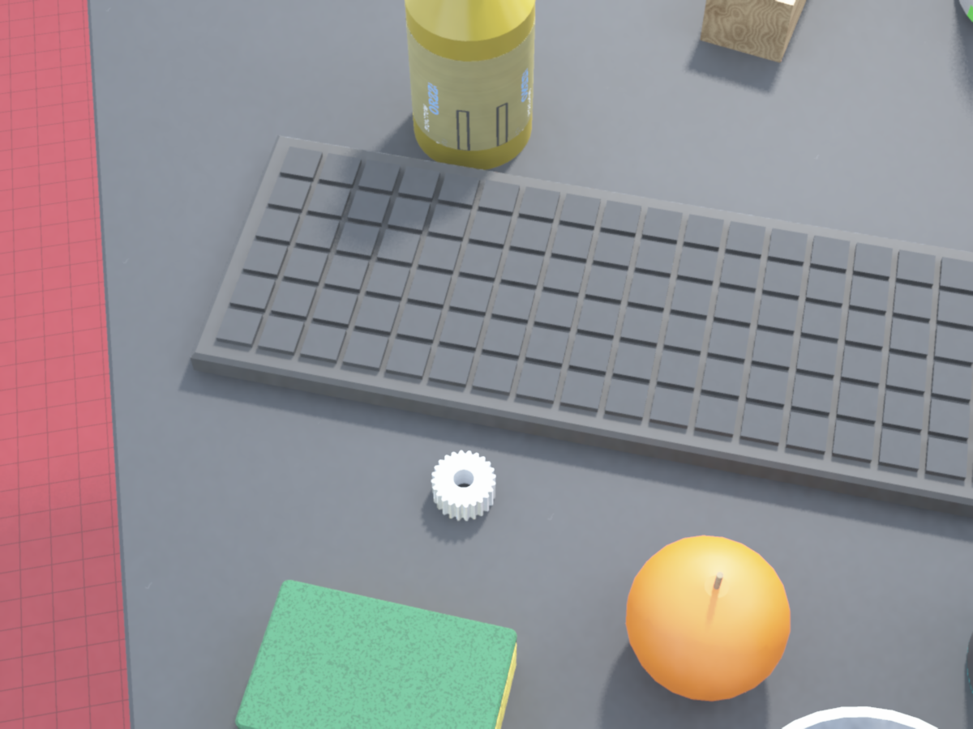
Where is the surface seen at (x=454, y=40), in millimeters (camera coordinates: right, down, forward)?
(-14, -140, 649)

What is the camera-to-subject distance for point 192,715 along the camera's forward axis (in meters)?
0.576

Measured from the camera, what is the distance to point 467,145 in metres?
0.706

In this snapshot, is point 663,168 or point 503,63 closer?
point 503,63

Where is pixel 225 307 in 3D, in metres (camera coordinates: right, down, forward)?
(-0.115, -0.025, 0.662)

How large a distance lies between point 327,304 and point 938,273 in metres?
0.272

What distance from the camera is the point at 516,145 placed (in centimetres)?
72.0

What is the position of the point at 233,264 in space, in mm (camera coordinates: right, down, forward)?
(-114, -45, 675)

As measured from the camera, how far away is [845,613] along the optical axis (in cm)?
59.7

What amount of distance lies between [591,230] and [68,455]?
1.173 meters

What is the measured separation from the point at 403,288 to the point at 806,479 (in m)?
0.192

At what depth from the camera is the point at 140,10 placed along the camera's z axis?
78.1 cm

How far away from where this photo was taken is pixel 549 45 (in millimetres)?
766

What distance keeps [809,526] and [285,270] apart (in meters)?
0.253

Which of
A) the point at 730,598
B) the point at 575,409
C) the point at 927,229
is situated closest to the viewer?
the point at 730,598

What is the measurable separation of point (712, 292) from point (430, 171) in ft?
0.469

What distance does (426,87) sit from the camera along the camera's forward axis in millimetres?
684

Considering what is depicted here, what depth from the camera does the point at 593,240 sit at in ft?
2.233

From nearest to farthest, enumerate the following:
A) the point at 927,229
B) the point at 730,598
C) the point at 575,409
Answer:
1. the point at 730,598
2. the point at 575,409
3. the point at 927,229

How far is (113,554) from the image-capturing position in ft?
5.419

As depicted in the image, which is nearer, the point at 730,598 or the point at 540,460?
the point at 730,598

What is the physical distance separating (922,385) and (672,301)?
11.2cm
